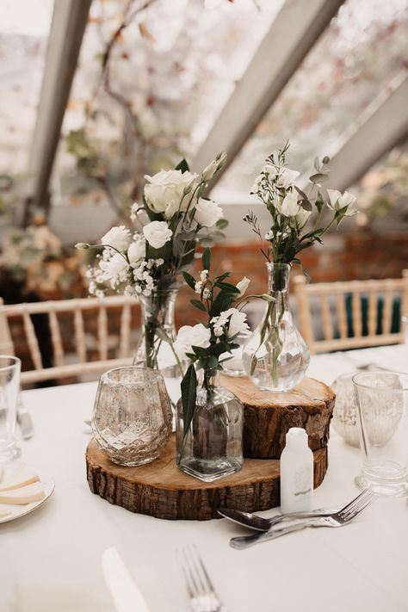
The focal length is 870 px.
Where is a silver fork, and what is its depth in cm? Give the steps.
Location: (312, 522)
Edge pixels: (231, 546), (376, 497)
Size in the image = sqrt((376 - 231)**2 + (546 - 497)**2) = 153 px
True size ~ 15.4 cm
Distance from the camera = focal length * true size / size in the image = 870 * 15.4 / 153 = 87.6 cm
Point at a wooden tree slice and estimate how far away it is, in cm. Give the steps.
Location: (186, 489)
Edge pixels: (88, 482), (317, 485)
Size in the image = sqrt((317 - 88)**2 + (485 - 482)**2) = 229 px
True size ~ 23.5 cm
Distance from the camera = focal length * true size / size in the image = 870 * 23.5 / 229 = 89.3 cm
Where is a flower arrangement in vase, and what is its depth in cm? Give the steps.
Location: (281, 253)
Edge pixels: (270, 389), (287, 143)
Size in the image = sqrt((287 - 270)**2 + (389 - 143)**2) = 247 px
True size ~ 27.7 cm
Distance from the camera = focal length * true size / size in the image = 870 * 27.7 / 247 = 97.6 cm
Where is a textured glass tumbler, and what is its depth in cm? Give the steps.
Location: (132, 415)
Edge pixels: (132, 367), (132, 465)
Size in the image = 465 - 367 = 98 px
True size ~ 10.3 cm
Distance from the camera = focal length * true size / size in the image = 870 * 10.3 / 98 = 91.4 cm
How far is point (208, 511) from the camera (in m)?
0.883
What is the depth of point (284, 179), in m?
0.926
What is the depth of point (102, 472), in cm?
91.5
